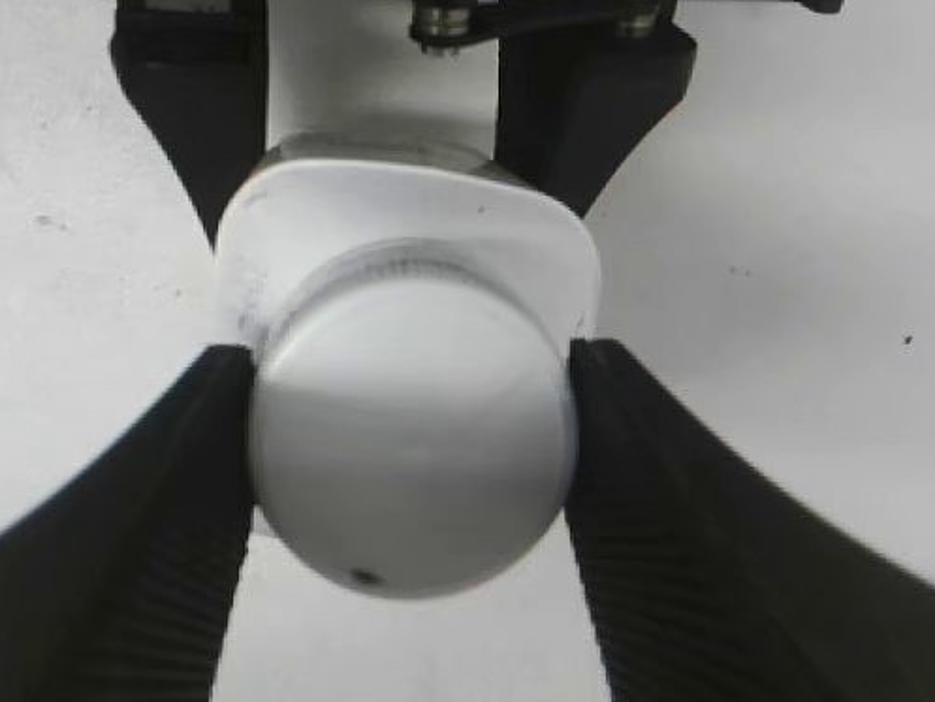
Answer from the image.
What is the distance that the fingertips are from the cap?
approx. 0.02m
